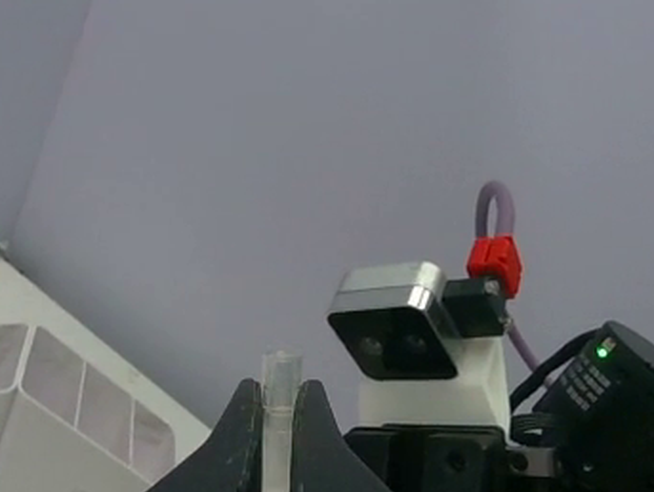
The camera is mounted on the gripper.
Prompt: How far off is point (x=569, y=433) from whoever took this picture? Use millimetres.
Response: 302

Prompt: Give me the direct distance from point (x=166, y=10) to point (x=39, y=205). Use millimetres.
Response: 302

Prompt: Next: point (x=218, y=288) or point (x=571, y=294), which is closer to the camera?
Response: point (x=571, y=294)

Prompt: Point (x=151, y=14) is how far from the camera? Use millimetres.
Response: 868

Prompt: Depth of point (x=39, y=205) from the viewer? Use millimetres.
Response: 960

Prompt: Depth of point (x=508, y=94) from the viewer? Use millimetres.
Response: 706

Prompt: Work out how far point (x=569, y=433) is from point (x=571, y=294). Use millimetres.
Response: 411

Prompt: Estimate the distance between the camera and point (x=166, y=10). Use millimetres.
Response: 859

